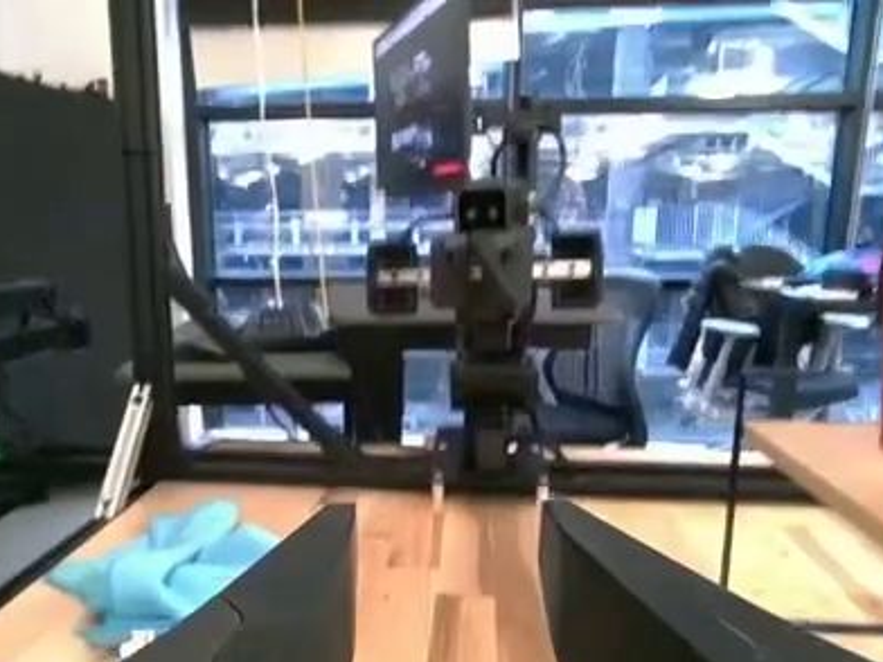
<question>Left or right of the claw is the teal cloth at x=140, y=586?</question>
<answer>Left</answer>
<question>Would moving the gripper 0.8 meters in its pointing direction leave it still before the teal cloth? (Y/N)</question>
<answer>N</answer>
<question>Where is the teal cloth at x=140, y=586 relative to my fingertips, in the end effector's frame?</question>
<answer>0.176 meters left / 0.225 meters down / 0.317 meters forward</answer>
